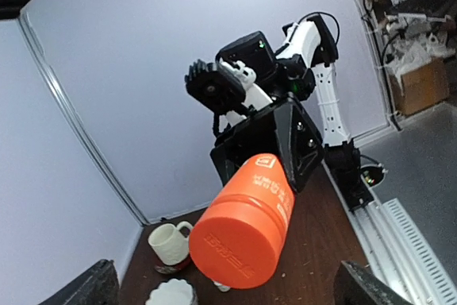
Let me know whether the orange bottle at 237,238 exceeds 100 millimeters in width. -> No.
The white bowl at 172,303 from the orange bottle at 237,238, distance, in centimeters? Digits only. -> 57.7
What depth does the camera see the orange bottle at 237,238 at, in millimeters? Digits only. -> 131
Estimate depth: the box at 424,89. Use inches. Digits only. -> 28.8
